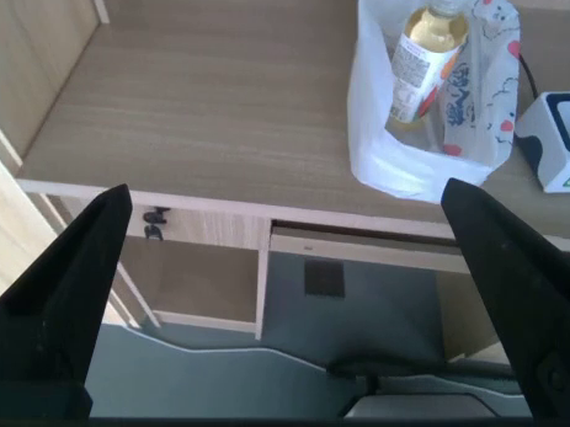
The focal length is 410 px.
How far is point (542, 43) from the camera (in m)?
0.630
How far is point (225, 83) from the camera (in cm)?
56.7
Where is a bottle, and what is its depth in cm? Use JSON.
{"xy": [432, 39], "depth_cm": 42.2}
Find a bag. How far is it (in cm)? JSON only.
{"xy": [417, 156], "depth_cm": 39.0}
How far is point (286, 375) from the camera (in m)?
1.011
